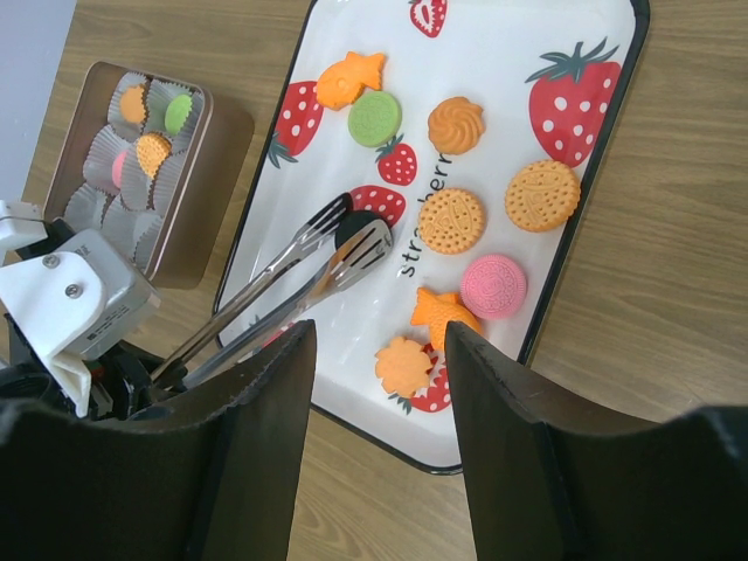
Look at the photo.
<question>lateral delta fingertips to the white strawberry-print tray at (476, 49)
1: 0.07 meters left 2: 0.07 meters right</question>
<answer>2</answer>
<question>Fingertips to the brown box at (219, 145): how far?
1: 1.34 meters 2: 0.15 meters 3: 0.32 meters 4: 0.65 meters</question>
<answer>3</answer>
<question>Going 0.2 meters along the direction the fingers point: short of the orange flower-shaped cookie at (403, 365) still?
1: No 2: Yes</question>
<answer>1</answer>
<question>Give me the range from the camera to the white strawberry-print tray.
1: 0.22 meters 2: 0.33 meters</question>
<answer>2</answer>
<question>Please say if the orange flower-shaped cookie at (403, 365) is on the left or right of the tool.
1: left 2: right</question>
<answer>2</answer>
